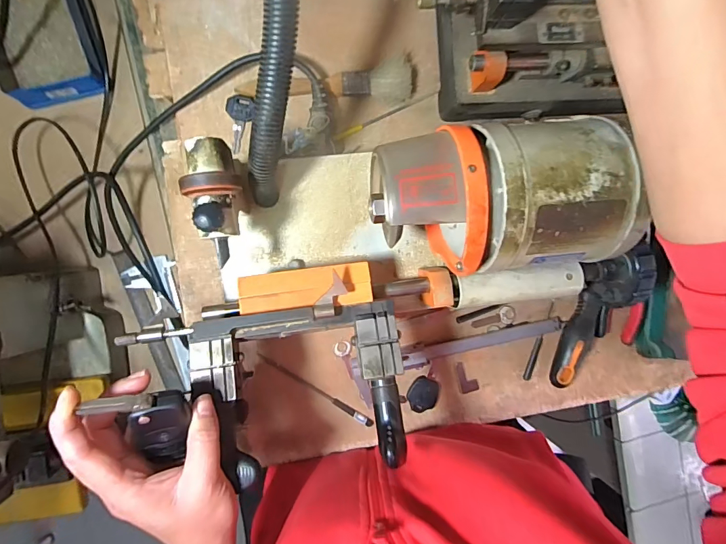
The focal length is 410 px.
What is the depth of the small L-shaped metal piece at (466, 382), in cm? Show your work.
Opposite edges: (460, 361), (468, 393)
Real size parallel to the image plane ≈ 3.5 cm
Size in the image = √((468 - 460)² + (393 - 361)²) = 33 px
Distance = focal length × real size / size in the image = 410 × 3.5 / 33 = 43.5 cm
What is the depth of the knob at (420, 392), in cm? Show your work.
Opposite edges: (421, 375), (421, 413)
Real size parallel to the image plane ≈ 4.0 cm
Size in the image = 413 - 375 = 38 px
Distance = focal length × real size / size in the image = 410 × 4.0 / 38 = 43.2 cm
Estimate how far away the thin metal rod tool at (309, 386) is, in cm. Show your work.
Opposite edges: (260, 357), (373, 425)
Real size parallel to the image plane ≈ 13.5 cm
Size in the image = √((373 - 260)² + (425 - 357)²) = 132 px
Distance = focal length × real size / size in the image = 410 × 13.5 / 132 = 41.9 cm
